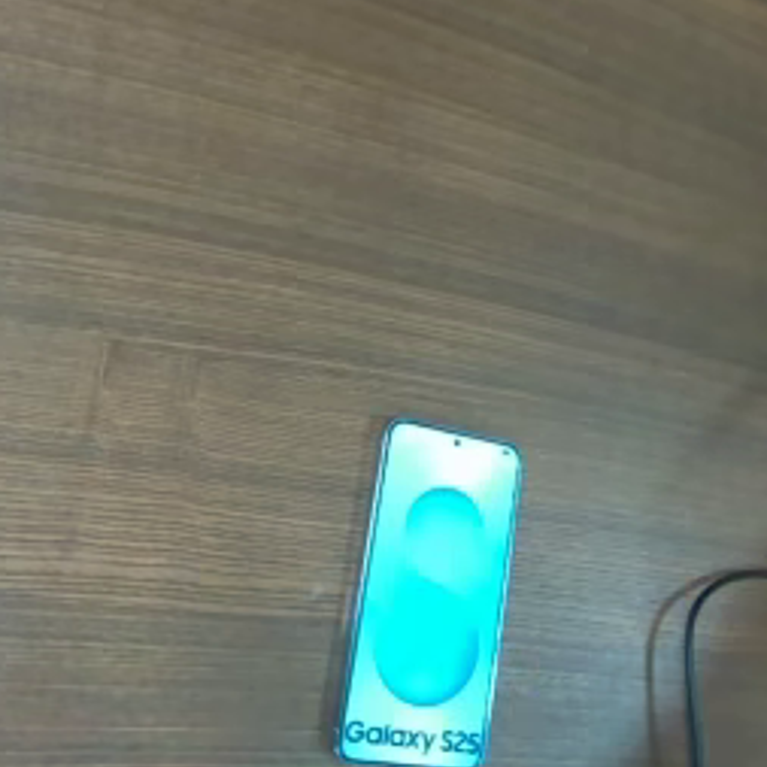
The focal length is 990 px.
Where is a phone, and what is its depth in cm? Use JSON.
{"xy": [425, 653], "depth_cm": 42.9}
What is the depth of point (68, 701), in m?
0.372
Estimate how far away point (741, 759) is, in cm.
50.2
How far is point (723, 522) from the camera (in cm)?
52.3
